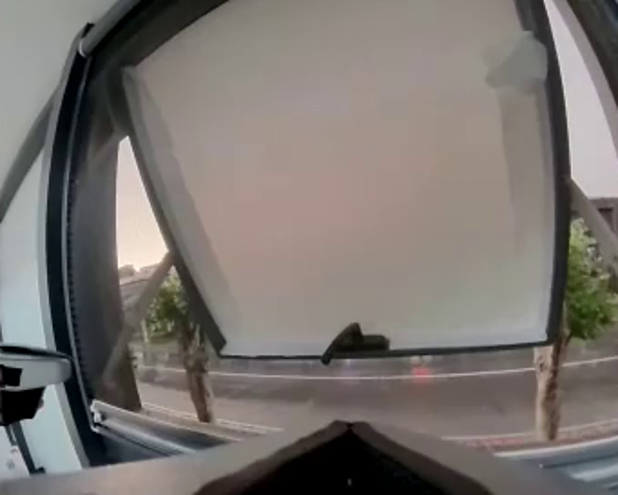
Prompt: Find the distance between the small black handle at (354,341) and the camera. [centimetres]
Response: 54.7 cm.

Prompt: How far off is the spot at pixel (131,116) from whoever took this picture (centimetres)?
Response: 57.0 cm.

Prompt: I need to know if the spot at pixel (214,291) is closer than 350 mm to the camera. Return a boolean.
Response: False

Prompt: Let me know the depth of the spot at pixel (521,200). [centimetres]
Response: 36.5 cm.

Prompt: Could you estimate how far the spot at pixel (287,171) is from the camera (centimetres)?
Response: 51.4 cm.

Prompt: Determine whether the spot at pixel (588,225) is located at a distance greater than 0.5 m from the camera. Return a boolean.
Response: False

